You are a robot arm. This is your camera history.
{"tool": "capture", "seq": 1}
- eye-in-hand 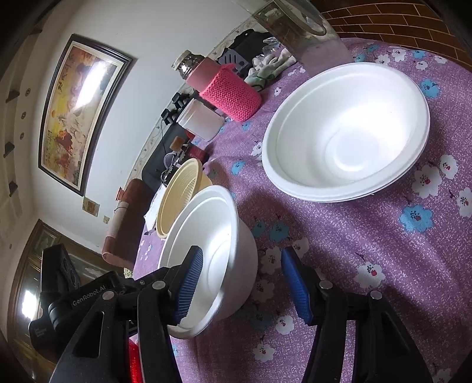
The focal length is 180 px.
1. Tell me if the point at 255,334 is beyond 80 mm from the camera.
yes
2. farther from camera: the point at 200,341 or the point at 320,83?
the point at 200,341
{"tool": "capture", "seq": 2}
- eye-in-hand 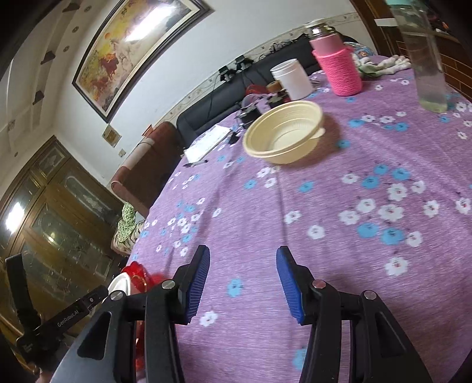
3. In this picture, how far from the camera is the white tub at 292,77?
370 mm
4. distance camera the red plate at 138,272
246 mm
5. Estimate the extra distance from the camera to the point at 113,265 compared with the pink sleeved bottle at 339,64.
2255 mm
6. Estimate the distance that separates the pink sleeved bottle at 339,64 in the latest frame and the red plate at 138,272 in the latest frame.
532 mm
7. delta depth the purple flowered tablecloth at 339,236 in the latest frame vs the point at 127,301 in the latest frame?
95 mm
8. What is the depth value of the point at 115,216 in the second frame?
2822 mm
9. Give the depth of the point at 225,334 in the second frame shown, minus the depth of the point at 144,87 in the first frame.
-1091 mm
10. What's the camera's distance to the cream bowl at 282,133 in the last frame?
328 mm
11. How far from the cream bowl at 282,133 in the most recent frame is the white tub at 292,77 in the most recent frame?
198 mm
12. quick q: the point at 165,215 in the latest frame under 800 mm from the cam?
yes
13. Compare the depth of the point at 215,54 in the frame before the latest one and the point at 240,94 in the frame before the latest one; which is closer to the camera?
the point at 240,94 in the frame before the latest one
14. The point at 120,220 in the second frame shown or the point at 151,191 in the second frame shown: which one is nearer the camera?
the point at 151,191 in the second frame shown
